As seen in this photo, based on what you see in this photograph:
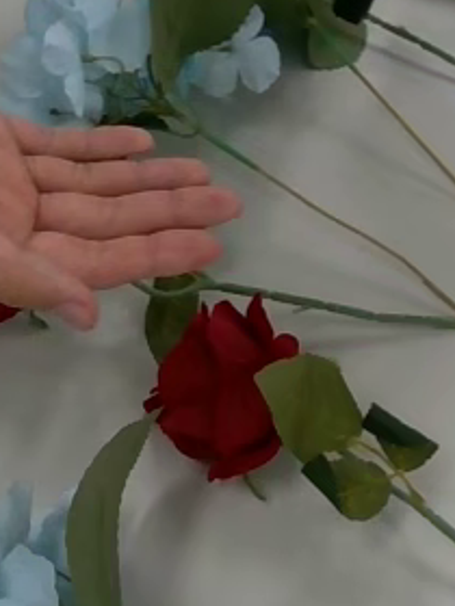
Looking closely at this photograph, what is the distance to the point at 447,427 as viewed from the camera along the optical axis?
47.0cm

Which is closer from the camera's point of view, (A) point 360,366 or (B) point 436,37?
(A) point 360,366

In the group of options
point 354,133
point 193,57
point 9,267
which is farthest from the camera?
point 354,133

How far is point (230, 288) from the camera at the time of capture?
49.9cm

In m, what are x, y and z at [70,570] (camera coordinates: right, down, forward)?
(-0.057, 0.097, 0.303)

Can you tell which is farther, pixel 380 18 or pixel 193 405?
pixel 380 18

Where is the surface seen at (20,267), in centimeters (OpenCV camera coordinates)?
(-7.9, -1.3, 32.5)

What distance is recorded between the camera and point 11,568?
31.2cm

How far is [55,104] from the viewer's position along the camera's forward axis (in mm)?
475

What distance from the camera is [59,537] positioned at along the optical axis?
340 mm

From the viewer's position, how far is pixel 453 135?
62.0 cm

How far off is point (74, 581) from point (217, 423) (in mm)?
113

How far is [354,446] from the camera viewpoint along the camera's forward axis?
405 mm

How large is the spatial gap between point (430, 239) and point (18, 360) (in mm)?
272

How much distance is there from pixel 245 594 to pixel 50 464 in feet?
0.38

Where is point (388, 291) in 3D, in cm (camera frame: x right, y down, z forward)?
(9.9, -0.7, 52.2)

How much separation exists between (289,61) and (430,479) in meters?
0.34

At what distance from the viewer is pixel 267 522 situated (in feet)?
1.38

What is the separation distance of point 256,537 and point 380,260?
0.20m

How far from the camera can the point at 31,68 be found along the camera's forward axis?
46.9 cm

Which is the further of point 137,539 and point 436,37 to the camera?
point 436,37

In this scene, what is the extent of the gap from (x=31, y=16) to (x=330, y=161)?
0.717ft

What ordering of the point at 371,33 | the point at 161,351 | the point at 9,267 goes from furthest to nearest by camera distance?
the point at 371,33 → the point at 161,351 → the point at 9,267
